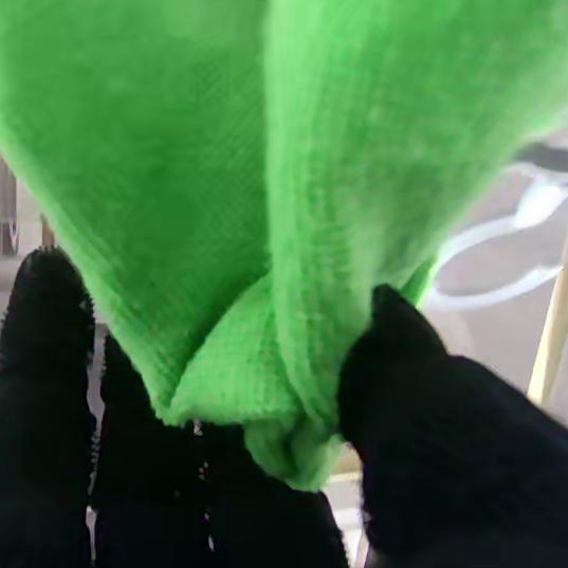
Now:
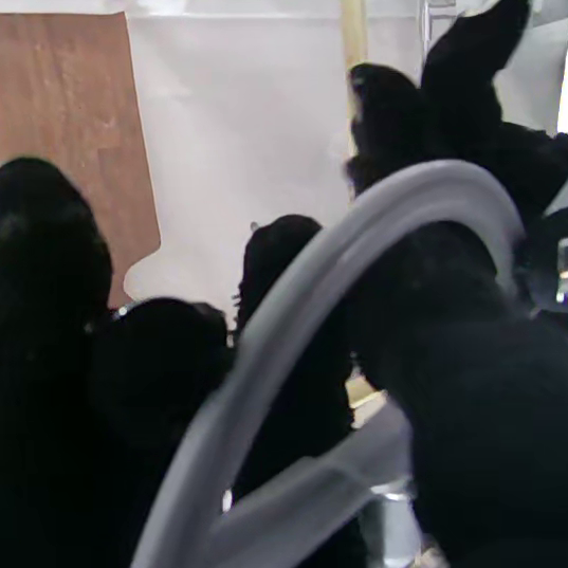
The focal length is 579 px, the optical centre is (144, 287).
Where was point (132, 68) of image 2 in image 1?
hidden
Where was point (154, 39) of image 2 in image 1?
hidden
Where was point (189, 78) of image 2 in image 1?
hidden
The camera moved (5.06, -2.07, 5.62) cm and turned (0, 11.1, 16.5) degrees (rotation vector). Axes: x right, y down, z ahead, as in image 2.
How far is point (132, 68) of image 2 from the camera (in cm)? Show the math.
In image 1: hidden, so can't triangulate
Estimated depth ≈ 57.2 cm
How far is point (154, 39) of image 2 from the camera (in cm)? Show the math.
In image 1: hidden, so can't triangulate
Estimated depth ≈ 58.5 cm
